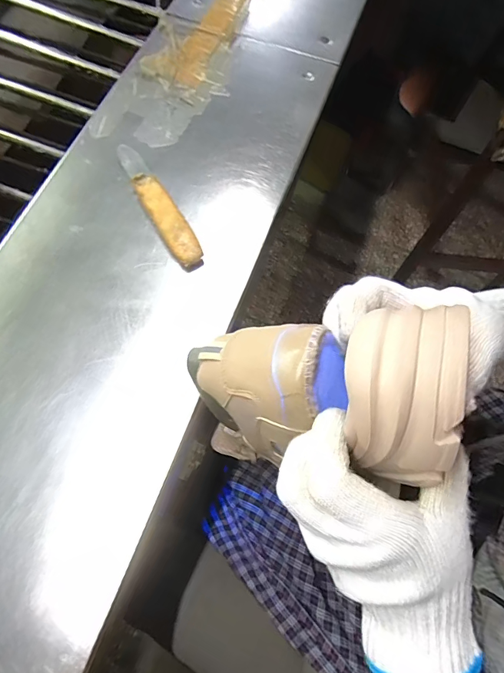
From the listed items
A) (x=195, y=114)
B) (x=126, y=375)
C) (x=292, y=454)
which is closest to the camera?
(x=292, y=454)

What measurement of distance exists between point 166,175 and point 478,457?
0.420m

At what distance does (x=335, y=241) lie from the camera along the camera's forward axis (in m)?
1.285

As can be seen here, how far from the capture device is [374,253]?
128.5 cm

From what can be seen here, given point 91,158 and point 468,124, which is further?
point 468,124

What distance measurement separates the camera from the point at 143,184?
0.417 m

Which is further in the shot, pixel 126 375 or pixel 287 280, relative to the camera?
pixel 287 280

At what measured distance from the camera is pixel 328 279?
124.3cm

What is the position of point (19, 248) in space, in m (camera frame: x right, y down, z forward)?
(-0.221, -0.084, 0.392)

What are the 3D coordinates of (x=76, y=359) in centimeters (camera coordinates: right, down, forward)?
(-15.3, 2.0, 35.9)

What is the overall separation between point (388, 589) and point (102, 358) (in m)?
0.275

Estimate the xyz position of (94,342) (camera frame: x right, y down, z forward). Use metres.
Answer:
(-0.139, 0.005, 0.364)

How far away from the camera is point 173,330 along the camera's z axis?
0.374 metres

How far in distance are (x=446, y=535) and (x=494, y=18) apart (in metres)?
0.785

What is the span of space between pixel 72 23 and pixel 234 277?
468 mm

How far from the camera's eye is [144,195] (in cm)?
41.4

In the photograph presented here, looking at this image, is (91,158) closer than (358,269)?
Yes

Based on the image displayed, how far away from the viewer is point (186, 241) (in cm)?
39.1

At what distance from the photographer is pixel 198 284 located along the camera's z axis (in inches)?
15.59

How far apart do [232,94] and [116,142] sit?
151 mm

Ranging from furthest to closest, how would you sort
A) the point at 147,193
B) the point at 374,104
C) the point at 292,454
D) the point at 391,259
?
the point at 391,259, the point at 374,104, the point at 147,193, the point at 292,454

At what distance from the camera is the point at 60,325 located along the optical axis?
368 mm

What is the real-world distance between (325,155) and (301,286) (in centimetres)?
41.6
